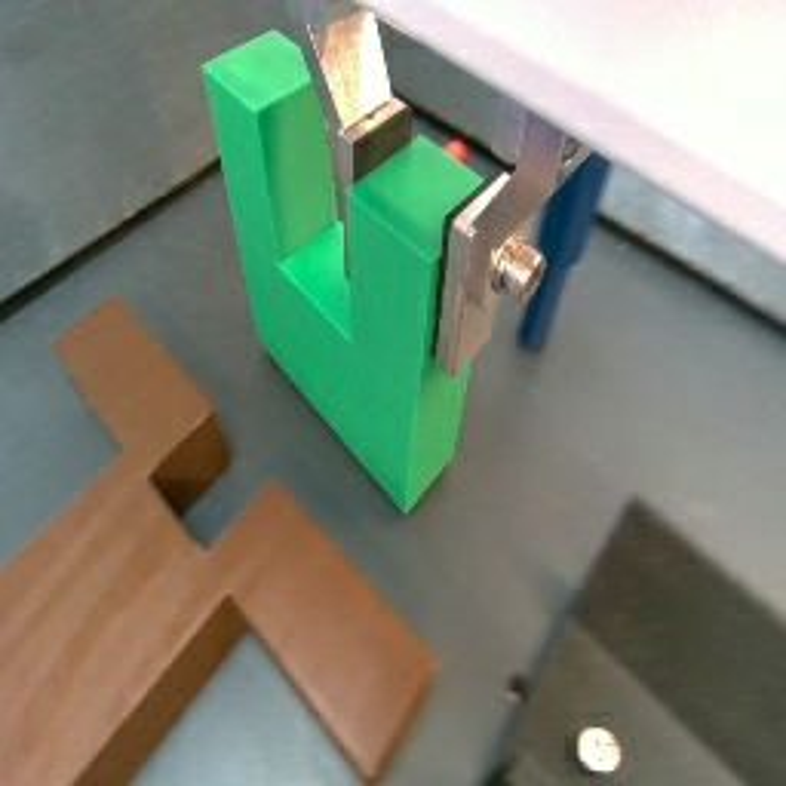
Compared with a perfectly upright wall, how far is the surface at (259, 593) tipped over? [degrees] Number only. 90
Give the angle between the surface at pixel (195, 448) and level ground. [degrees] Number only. 89
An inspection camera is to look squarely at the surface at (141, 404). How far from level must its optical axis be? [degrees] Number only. 89
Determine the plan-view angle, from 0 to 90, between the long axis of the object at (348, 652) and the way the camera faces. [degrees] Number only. 53
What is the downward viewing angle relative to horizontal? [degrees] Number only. 52
